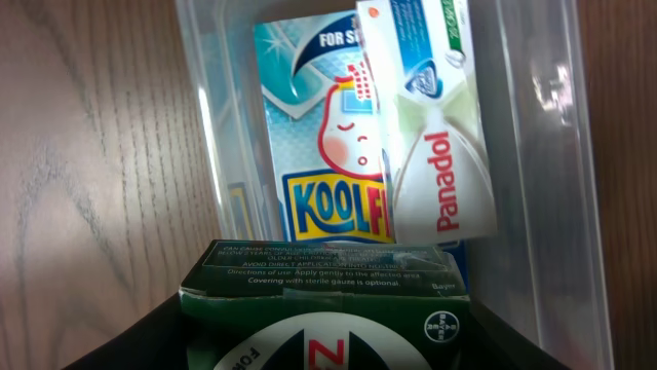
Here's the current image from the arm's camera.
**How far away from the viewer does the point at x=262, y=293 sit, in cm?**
approximately 7.0 centimeters

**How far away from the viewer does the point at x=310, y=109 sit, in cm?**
approximately 18.3 centimeters

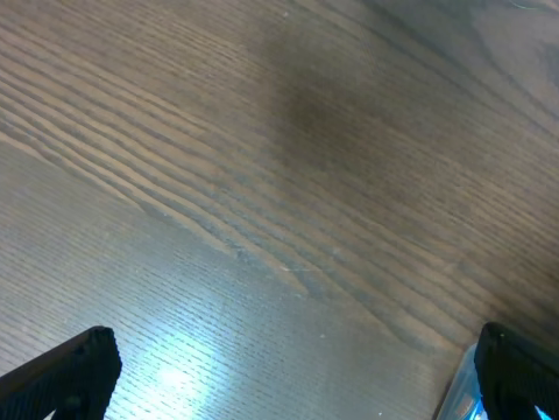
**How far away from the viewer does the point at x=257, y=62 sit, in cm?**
approximately 29.2 centimeters

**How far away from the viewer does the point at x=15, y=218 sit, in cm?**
approximately 28.5 centimeters

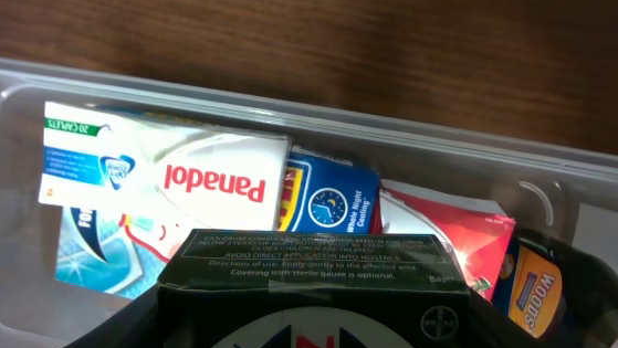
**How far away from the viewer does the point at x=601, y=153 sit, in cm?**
approximately 20.8 centimeters

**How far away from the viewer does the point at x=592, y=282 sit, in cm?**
approximately 14.6 centimeters

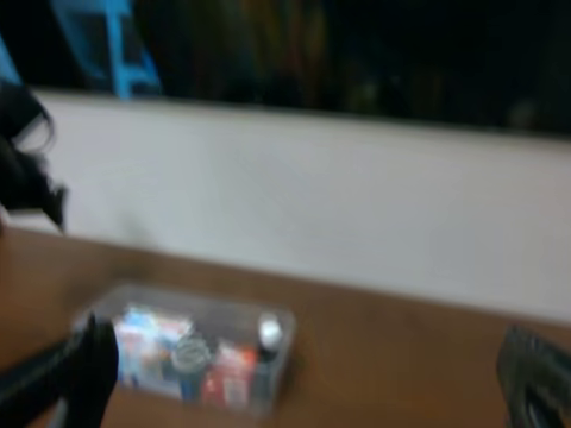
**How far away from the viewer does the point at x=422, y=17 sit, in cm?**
approximately 71.4 centimeters

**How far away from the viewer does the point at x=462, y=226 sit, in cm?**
approximately 79.3 centimeters

